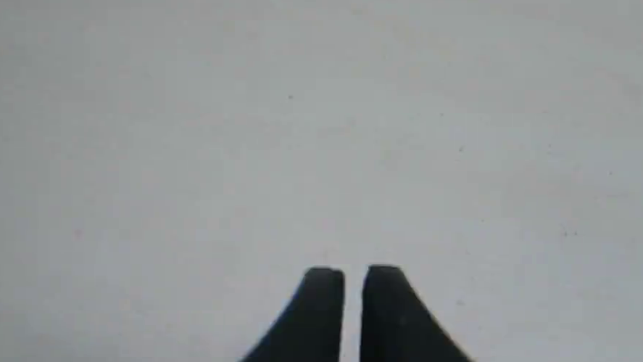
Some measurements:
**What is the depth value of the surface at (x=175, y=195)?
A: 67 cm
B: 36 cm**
B

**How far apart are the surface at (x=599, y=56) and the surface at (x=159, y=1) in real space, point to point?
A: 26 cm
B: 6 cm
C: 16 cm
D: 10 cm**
A

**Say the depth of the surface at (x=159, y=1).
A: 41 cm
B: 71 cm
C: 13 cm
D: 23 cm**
A

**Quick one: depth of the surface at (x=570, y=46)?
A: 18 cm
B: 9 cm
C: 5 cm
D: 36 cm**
D

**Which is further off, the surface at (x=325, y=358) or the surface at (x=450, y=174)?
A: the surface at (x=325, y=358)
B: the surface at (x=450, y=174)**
B

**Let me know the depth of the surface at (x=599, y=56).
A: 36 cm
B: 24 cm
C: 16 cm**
A

